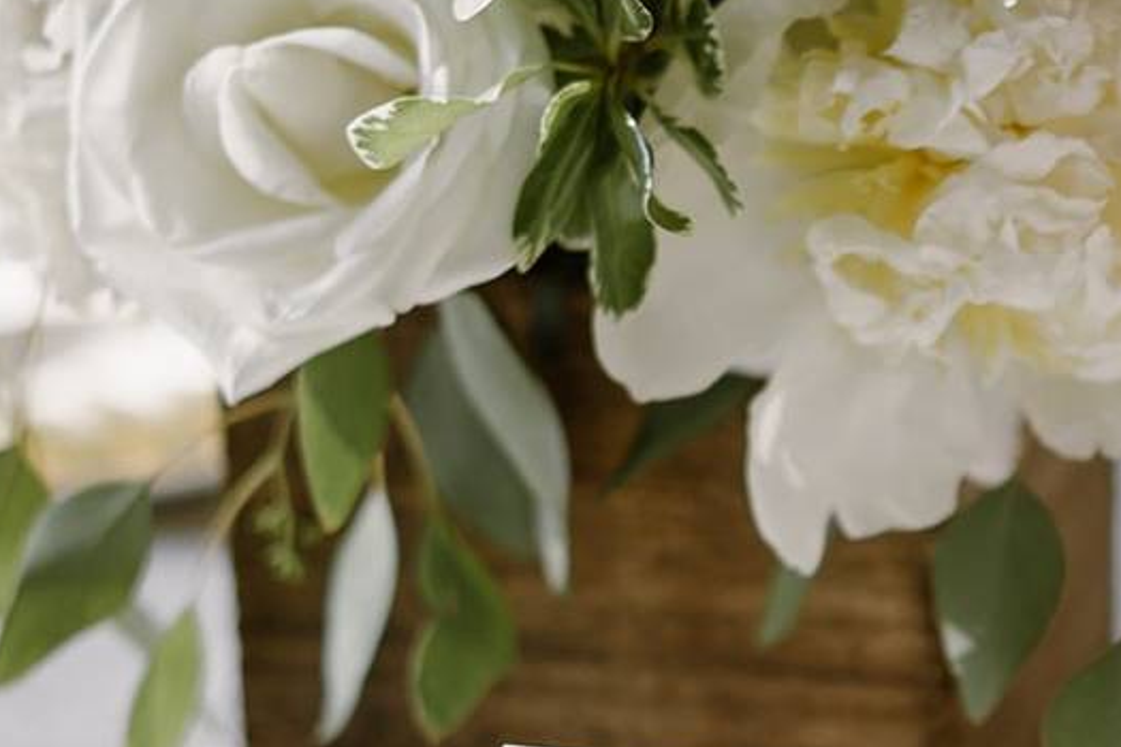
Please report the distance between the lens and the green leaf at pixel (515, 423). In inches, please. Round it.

approx. 20in

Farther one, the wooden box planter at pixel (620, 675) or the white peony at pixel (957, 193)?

the wooden box planter

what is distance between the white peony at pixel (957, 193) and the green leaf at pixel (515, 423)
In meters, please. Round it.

approx. 0.10m

